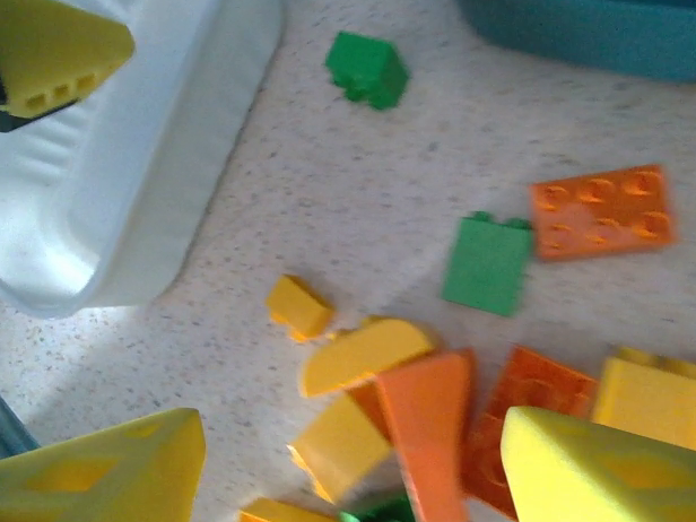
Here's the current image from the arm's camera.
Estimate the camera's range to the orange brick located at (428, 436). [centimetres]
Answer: ~17.6 cm
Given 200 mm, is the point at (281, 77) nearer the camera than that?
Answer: no
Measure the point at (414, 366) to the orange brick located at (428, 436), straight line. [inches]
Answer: ~1.1 in
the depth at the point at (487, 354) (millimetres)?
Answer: ~201 mm
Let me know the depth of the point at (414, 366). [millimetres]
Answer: ~182 mm
